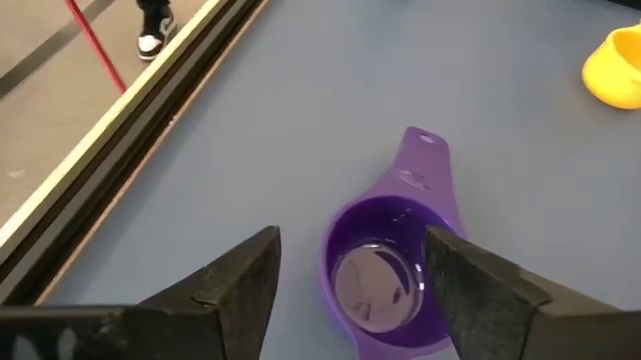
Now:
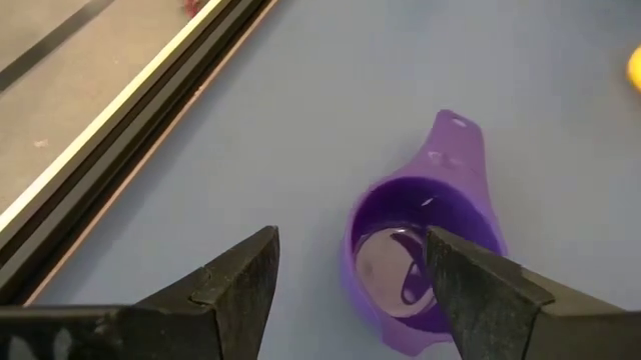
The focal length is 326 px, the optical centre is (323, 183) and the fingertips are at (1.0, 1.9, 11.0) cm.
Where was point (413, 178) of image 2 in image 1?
[384, 197]
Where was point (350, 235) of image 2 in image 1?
[325, 257]
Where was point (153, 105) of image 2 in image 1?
[139, 123]
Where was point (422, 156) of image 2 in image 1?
[392, 174]
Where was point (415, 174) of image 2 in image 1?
[386, 193]
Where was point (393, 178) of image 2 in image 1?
[365, 198]
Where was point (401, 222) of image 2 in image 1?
[374, 239]
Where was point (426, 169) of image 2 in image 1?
[396, 188]
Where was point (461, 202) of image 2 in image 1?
[432, 218]
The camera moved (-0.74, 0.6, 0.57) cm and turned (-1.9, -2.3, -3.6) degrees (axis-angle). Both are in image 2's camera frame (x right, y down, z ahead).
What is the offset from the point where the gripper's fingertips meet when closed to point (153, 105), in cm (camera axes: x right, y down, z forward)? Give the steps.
Same point in image 1: (139, 123)
Lens distortion: too large to triangulate
Depth ≈ 19.1 cm
Right of the camera = (x - centre x) * depth / focal length = (153 - 323) * 19.1 / 326 = -10.0 cm
Down from the camera = (y - centre y) * depth / focal length = (105 - 183) * 19.1 / 326 = -4.6 cm
Offset = (right, down, depth) - fingertips = (-10.0, -4.6, 19.1) - (1.0, 1.9, 11.0) = (-11.0, -6.5, 8.1) cm
Between the fingers? no
